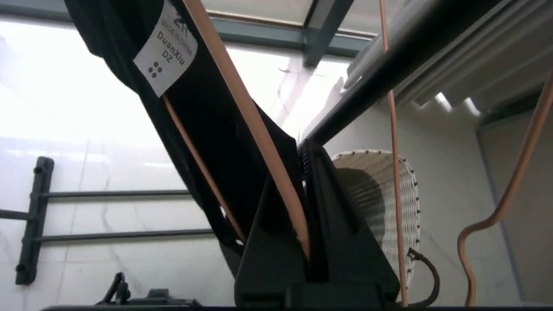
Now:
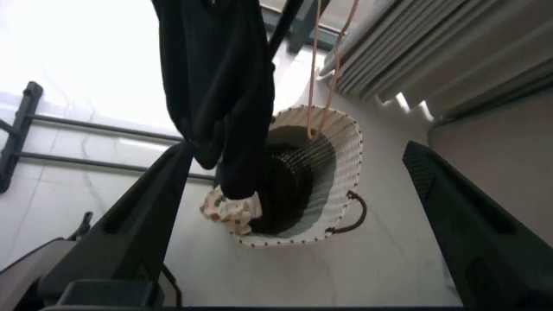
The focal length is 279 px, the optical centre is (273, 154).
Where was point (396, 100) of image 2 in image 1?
[435, 100]
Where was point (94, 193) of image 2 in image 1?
[123, 267]
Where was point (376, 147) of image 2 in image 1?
[419, 159]
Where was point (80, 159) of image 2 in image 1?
[103, 233]
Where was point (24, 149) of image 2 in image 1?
[45, 233]
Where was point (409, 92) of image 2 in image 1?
[451, 91]
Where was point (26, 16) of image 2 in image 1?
[26, 86]
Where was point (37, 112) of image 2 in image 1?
[52, 189]
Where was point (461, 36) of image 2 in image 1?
[519, 24]
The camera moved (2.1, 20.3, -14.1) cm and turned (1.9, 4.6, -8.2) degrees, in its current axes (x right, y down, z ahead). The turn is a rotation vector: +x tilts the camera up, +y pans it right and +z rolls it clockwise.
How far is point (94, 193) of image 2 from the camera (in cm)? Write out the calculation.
Match in image 1: (123, 267)
Lens distortion: small
Without the rotation = (123, 267) rotated by (-1.9, -4.6, 8.2) degrees = (74, 258)
Shift in y = 258 - 193 = 65 px
Pixels from centre = 258 - 154 = 104 px
Depth = (focal length * move down - pixels from centre * move ahead) / shift = (279 * 20.3 - 104 * (-14.1)) / 65 = (5663.7 - (-1466.4)) / 65 = 7130.1 / 65 = 109.7 cm
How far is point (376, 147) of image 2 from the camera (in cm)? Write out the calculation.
Match in image 1: (419, 159)
Lens distortion: small
Without the rotation = (419, 159) rotated by (-1.9, -4.6, 8.2) degrees = (389, 186)
Shift in y = 186 - 147 = 39 px
Pixels from centre = 186 - 154 = 32 px
Depth = (focal length * move down - pixels from centre * move ahead) / shift = (279 * 20.3 - 32 * (-14.1)) / 39 = (5663.7 - (-451.2)) / 39 = 6114.9 / 39 = 156.8 cm
